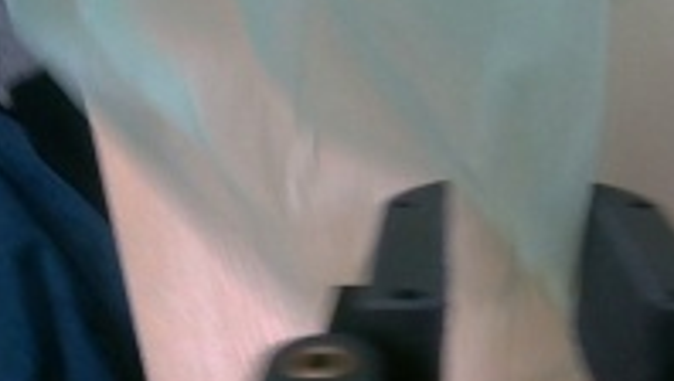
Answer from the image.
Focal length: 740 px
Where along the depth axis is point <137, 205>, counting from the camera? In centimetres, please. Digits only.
23.4
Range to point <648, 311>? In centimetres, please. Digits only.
7.2
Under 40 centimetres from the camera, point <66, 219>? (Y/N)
Y.
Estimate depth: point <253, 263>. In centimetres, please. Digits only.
21.1
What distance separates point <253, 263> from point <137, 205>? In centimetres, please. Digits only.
4.6
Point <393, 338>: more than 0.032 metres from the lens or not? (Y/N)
Y.
